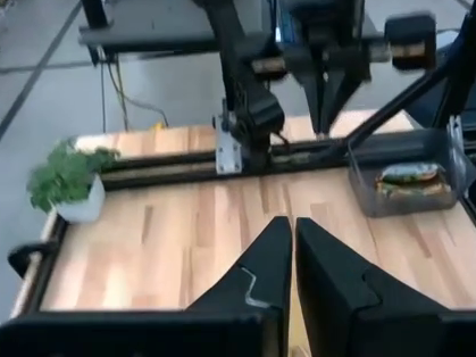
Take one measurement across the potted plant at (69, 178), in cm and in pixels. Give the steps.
Physical size ≈ 11.2 cm
Endpoints: (59, 212), (79, 150)
Size in pixels = √((79 − 59)² + (212 − 150)²) = 65 px
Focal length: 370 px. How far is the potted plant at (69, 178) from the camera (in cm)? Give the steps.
Distance from the camera = focal length × physical size ÷ size in pixels = 370 × 11.2 ÷ 65 = 63.8 cm
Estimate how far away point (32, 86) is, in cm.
259.9
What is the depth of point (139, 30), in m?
0.908
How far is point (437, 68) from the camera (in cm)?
61.1
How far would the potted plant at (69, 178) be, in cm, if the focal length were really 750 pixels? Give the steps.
Distance from the camera = focal length × physical size ÷ size in pixels = 750 × 11.2 ÷ 65 = 129.2 cm
